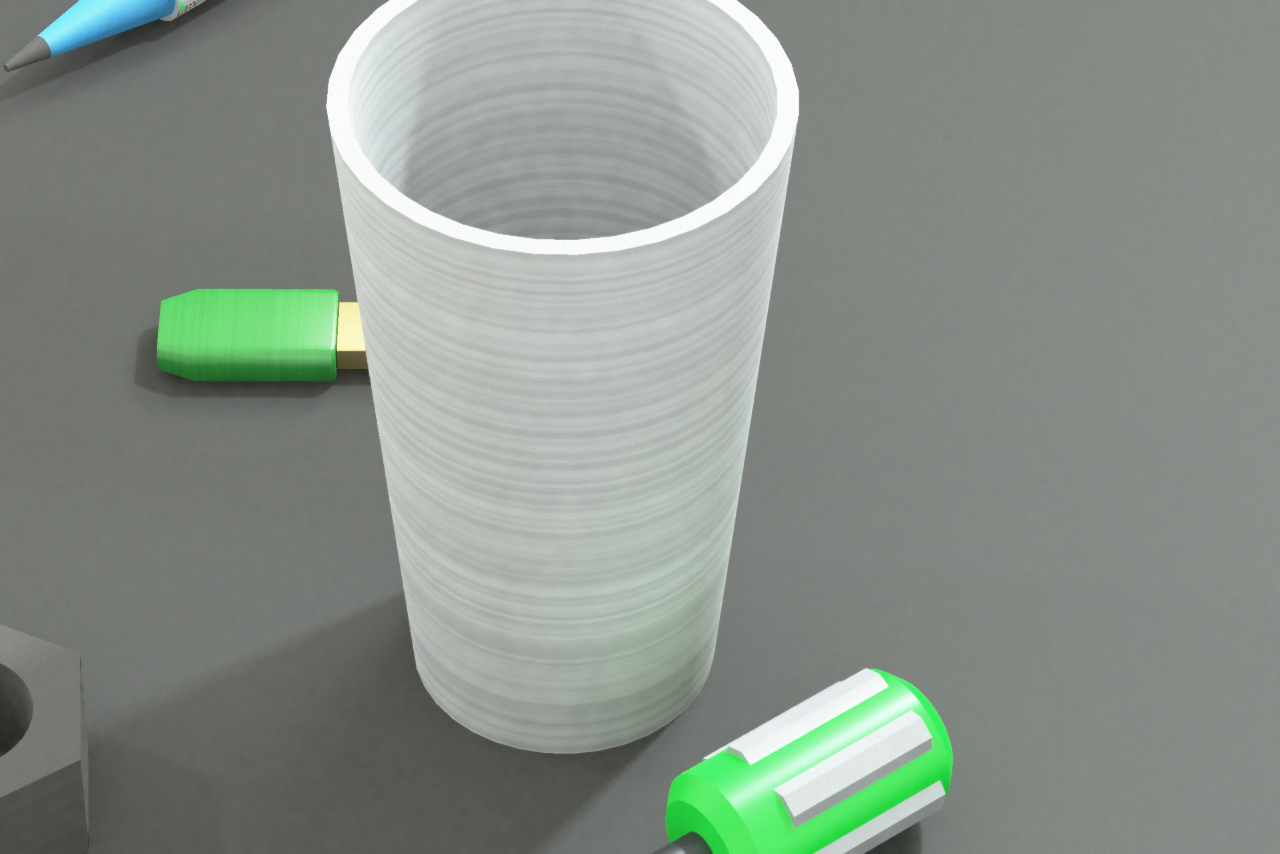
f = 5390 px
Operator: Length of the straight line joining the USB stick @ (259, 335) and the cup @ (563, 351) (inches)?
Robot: 5.4 inches.
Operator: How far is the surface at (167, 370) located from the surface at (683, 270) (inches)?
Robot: 6.2 inches.
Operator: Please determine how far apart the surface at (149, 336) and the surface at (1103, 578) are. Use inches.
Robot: 6.5 inches.
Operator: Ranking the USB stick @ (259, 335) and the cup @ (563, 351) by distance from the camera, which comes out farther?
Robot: The USB stick.
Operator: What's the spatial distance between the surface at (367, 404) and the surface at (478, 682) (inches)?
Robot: 3.2 inches.
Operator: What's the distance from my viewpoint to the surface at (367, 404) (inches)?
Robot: 35.0 inches.
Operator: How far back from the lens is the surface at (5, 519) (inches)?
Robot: 34.2 inches.
